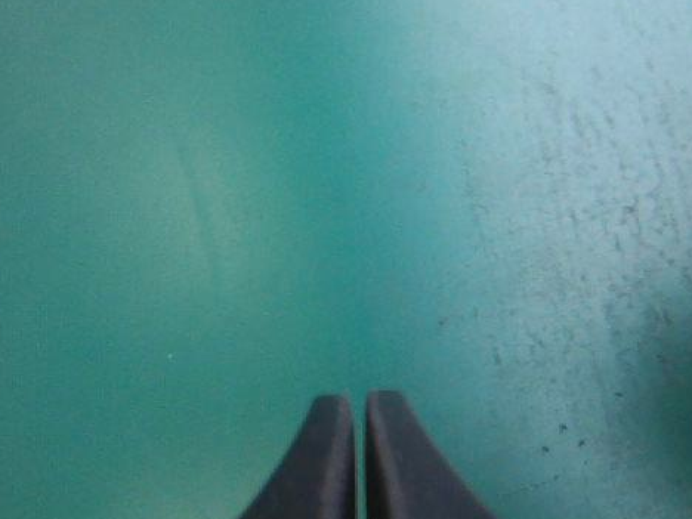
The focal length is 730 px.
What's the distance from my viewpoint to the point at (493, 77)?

Approximately 41.1 centimeters

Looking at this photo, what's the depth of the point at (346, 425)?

Approximately 10.5 centimeters

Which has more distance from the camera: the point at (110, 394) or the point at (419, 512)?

The point at (110, 394)

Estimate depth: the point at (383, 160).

Approximately 41.5 centimeters

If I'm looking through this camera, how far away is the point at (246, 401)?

Approximately 39.4 centimeters

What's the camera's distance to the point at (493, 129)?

Approximately 40.2 centimeters

